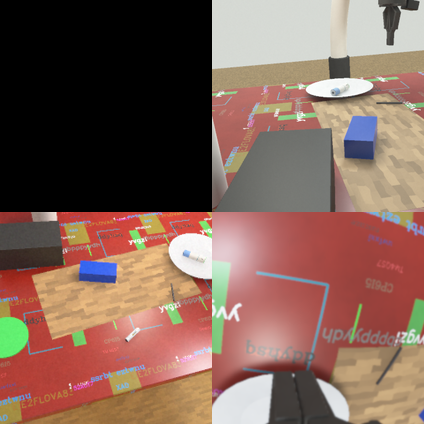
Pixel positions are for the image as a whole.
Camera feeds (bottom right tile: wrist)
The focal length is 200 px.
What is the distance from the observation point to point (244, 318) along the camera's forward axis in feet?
0.634

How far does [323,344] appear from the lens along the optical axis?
0.223 metres

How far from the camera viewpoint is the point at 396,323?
239 mm

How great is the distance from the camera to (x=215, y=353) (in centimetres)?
19.6

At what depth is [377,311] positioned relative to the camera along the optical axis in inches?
8.94

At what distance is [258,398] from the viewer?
220mm

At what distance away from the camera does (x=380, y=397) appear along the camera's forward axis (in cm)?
27.3

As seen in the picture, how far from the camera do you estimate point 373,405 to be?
27.4 centimetres

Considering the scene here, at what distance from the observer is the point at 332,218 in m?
0.185
